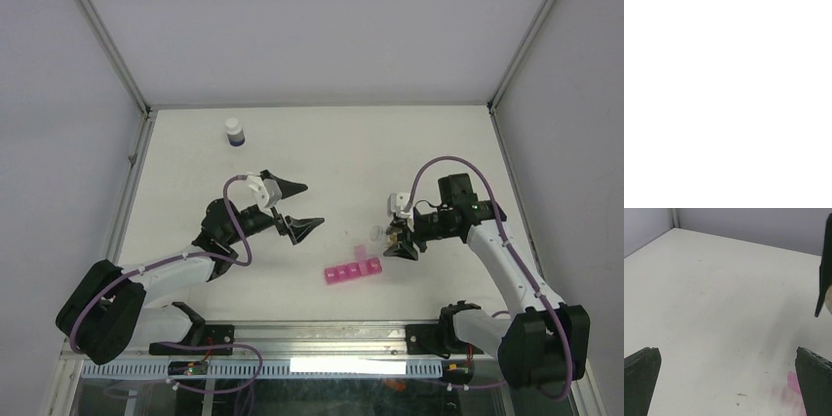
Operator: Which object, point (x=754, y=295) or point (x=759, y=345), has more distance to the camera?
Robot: point (x=754, y=295)
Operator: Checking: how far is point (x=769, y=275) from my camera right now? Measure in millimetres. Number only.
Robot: 584
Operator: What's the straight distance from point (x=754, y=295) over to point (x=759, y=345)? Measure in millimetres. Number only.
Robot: 146
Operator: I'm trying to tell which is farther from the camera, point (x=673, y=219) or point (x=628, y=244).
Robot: point (x=673, y=219)
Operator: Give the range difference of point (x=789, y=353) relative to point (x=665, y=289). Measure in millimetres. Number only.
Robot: -148
